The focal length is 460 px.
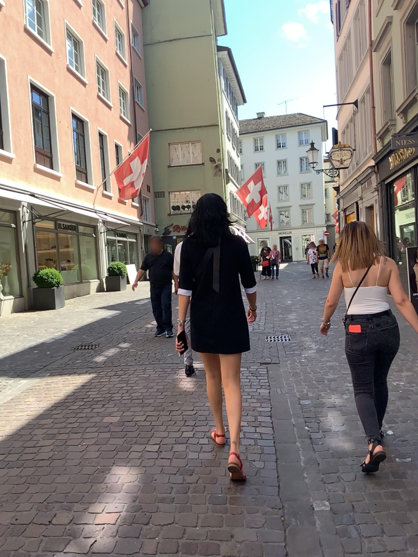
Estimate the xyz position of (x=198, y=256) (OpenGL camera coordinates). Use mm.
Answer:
(-73, 125, -2887)

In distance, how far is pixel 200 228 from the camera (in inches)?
112

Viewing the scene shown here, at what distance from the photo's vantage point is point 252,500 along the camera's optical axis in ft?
8.16

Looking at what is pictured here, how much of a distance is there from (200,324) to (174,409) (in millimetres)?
1356

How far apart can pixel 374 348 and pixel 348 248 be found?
0.65 metres

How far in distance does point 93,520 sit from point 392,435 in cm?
202

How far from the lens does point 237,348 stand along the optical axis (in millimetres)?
2914

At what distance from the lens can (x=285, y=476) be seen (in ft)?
9.03

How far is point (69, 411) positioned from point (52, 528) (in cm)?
174

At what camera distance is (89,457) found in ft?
10.0

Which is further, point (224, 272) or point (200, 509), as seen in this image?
point (224, 272)

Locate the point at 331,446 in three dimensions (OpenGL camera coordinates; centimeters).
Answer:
(82, -114, -313)

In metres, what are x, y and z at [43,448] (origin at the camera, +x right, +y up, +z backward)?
(-1.16, -1.19, -3.23)

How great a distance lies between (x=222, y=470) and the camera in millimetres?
2844

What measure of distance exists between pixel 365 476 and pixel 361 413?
404mm

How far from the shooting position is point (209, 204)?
9.32ft

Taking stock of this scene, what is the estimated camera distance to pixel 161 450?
3.13 meters

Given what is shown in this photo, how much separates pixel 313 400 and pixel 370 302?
1.45 m

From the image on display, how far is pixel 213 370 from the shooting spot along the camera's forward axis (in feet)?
10.3
